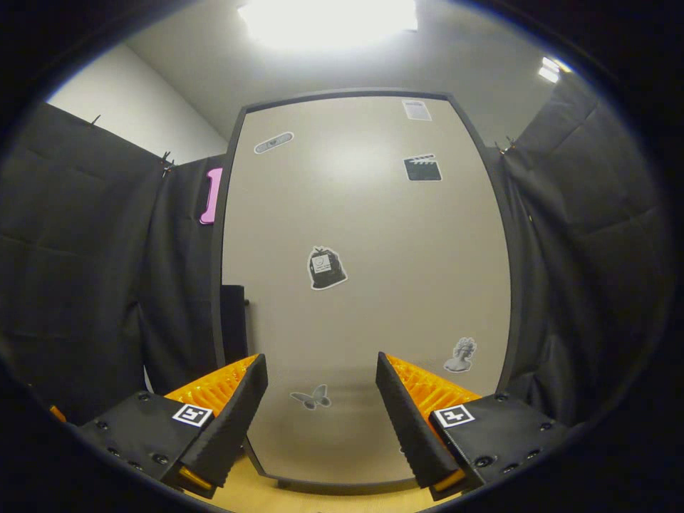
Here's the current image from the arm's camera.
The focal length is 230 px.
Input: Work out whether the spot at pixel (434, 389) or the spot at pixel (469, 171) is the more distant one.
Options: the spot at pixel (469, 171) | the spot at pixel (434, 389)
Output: the spot at pixel (469, 171)
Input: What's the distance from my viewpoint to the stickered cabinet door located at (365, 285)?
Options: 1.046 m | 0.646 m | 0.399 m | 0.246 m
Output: 0.246 m
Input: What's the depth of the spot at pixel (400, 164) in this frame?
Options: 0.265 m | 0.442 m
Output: 0.265 m
